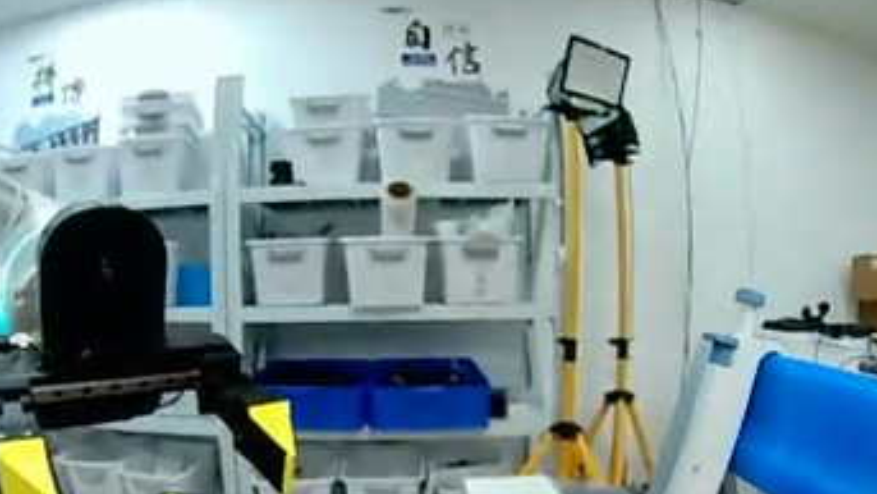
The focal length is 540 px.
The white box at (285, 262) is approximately 0.25 m in width.
